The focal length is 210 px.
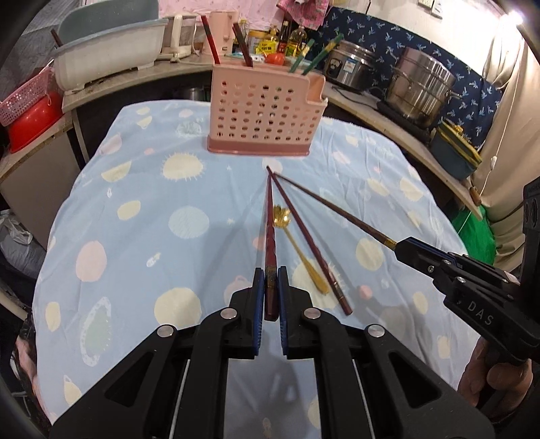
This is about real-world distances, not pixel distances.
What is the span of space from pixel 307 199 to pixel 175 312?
22.2 centimetres

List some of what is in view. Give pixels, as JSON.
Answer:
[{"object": "red basin", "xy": [33, 123]}, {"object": "chopstick", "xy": [270, 236]}, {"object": "dish tub", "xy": [111, 56]}]

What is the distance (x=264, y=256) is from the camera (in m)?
0.223

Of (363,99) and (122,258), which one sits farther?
(363,99)

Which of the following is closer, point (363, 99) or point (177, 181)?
point (177, 181)

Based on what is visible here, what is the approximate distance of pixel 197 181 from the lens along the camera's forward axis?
26.8cm

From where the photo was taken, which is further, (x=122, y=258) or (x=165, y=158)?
(x=165, y=158)

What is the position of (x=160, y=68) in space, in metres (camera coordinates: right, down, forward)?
(-0.362, -0.499, 0.477)

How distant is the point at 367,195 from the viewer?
1.081ft

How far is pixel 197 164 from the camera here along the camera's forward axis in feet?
0.946

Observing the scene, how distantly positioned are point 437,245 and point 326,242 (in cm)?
23.8

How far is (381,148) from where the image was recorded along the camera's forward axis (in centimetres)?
44.8

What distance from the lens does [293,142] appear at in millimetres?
338

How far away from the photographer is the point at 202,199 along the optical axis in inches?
9.95

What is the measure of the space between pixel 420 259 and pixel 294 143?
27.8cm

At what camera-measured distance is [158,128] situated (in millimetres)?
323

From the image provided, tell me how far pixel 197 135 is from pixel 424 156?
695 mm

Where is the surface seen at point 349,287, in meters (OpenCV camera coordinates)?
(0.091, 0.079, 0.218)
